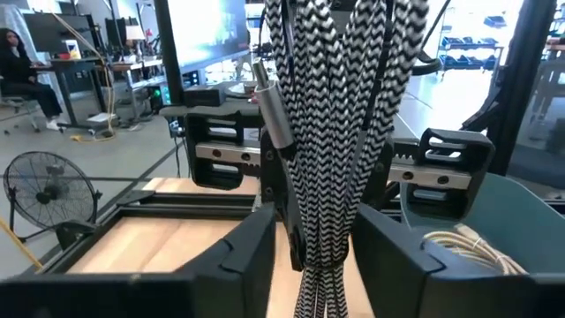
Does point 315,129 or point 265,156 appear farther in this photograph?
point 265,156

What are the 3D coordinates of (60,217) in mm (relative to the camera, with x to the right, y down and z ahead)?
(-1453, 363, 1832)

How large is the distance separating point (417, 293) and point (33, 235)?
8.289 feet

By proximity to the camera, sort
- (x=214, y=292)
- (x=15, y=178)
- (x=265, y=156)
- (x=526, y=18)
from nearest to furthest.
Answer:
1. (x=214, y=292)
2. (x=265, y=156)
3. (x=526, y=18)
4. (x=15, y=178)

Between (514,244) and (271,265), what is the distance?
50.4 centimetres

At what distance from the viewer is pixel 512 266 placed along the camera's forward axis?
390 mm

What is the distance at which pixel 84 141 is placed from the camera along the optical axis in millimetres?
3683

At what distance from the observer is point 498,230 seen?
0.464 meters

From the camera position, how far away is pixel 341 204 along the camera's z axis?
0.295 ft

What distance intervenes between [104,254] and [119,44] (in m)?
5.114

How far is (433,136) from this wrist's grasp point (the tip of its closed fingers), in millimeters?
97

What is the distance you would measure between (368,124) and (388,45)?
0.85 inches

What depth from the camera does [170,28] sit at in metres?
0.777

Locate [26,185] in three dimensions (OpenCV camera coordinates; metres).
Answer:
(-1.649, 0.149, 1.802)

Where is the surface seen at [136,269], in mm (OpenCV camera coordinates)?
(-242, 176, 462)

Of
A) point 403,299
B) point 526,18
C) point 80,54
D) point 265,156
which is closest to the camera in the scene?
point 403,299

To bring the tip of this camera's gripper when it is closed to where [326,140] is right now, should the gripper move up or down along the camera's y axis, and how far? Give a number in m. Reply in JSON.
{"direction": "up", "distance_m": 0.025}

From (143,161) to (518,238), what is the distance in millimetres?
3236

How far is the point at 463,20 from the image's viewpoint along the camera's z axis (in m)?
3.643

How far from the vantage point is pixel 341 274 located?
0.336 feet

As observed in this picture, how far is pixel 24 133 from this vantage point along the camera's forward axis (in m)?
4.032

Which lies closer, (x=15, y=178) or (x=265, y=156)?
(x=265, y=156)

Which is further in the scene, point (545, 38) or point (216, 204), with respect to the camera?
point (216, 204)

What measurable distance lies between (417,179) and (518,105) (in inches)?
16.53

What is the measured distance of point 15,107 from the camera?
4.415 meters

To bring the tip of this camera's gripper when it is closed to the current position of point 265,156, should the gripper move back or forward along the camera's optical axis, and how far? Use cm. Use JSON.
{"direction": "forward", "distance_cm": 5.7}

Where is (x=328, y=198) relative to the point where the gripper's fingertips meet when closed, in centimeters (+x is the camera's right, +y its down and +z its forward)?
(0.4, -0.8, -2.0)
